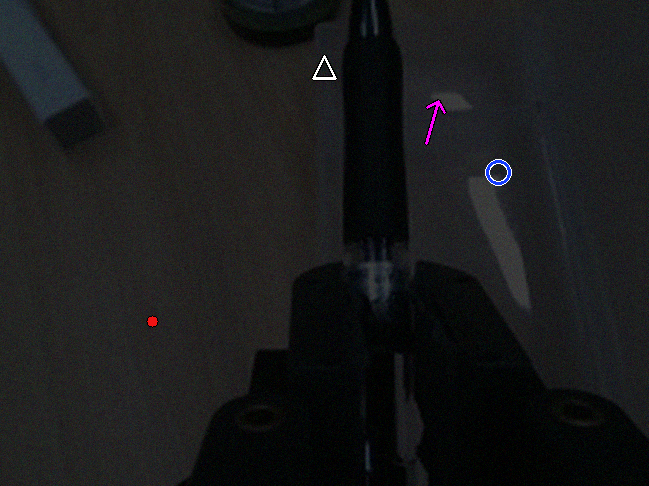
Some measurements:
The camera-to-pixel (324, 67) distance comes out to 23.6 centimetres.
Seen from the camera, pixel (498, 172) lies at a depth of 21.2 centimetres.
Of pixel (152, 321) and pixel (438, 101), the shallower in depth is pixel (152, 321).
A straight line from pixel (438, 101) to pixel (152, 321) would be 12.7 centimetres long.
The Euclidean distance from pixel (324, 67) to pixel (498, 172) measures 7.7 centimetres.
